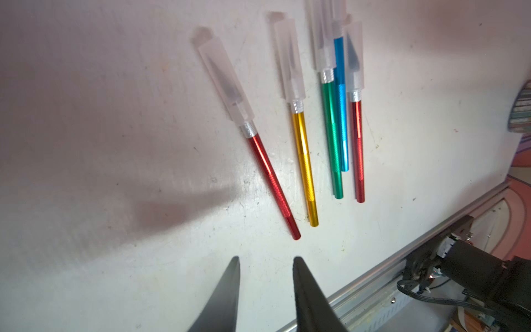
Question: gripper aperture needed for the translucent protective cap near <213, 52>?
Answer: 0.013 metres, roughly.

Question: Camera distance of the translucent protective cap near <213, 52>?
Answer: It's 0.095 metres away.

